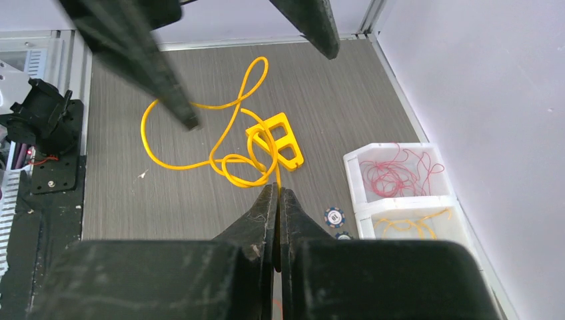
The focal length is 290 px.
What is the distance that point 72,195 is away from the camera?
0.51m

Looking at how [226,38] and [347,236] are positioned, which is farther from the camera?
[226,38]

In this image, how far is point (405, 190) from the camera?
601mm

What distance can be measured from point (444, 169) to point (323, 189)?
233mm

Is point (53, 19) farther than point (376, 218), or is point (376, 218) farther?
point (53, 19)

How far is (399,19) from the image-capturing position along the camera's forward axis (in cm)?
72.6

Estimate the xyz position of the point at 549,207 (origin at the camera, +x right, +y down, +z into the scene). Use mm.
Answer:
(425, 75, 457)

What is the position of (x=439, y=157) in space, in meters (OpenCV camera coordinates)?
(0.303, -0.006, 0.559)

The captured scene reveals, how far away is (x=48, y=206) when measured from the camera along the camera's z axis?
0.49m

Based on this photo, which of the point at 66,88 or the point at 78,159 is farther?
the point at 66,88

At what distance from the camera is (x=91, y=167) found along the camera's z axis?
1.763 ft

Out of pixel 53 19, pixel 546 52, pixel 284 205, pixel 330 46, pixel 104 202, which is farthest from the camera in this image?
pixel 53 19

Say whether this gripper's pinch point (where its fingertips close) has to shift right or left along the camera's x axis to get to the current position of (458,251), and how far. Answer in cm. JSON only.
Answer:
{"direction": "right", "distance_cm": 2.4}

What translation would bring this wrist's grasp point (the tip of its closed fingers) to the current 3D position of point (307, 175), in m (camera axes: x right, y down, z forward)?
(0.051, 0.012, 0.442)

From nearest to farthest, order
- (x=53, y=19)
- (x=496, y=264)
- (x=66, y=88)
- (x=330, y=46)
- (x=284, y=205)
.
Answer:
(x=284, y=205) → (x=330, y=46) → (x=496, y=264) → (x=66, y=88) → (x=53, y=19)

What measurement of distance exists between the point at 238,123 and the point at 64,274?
60.5cm

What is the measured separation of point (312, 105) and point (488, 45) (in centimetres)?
35.1

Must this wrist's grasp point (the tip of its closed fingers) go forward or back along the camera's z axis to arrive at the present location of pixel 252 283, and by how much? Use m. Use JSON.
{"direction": "back", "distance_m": 0.101}

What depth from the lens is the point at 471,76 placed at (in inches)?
21.86

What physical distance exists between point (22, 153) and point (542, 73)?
89.8 centimetres

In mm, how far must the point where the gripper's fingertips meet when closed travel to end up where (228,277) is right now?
113

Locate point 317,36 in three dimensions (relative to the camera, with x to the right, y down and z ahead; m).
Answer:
(0.021, -0.077, 0.177)

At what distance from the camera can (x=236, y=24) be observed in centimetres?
75.3

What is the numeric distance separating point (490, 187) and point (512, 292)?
0.654 feet

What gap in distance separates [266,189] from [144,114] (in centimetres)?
54.6

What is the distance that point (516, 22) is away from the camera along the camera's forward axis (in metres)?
0.47

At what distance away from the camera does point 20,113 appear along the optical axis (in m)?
0.41
